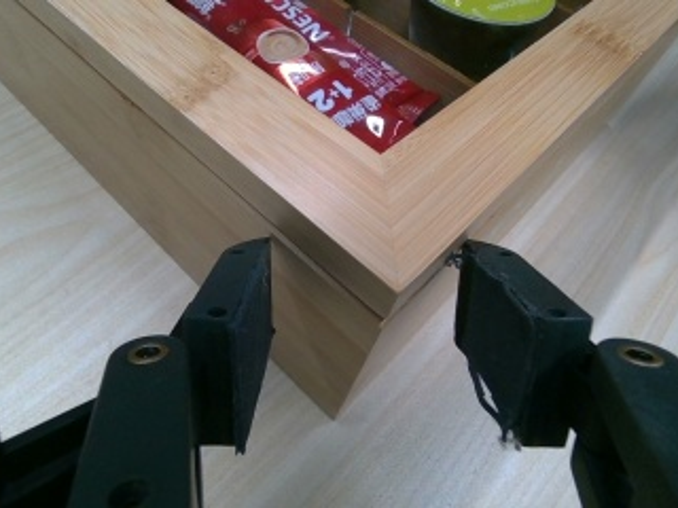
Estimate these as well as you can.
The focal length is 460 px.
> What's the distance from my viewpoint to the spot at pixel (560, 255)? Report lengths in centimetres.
20.3 cm
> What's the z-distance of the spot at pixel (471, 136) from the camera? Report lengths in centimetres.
10.6 cm
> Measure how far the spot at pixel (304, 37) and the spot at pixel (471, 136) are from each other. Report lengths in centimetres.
7.1 cm
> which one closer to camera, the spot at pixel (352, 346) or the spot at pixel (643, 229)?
The spot at pixel (352, 346)
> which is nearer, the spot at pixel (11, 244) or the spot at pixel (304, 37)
The spot at pixel (304, 37)
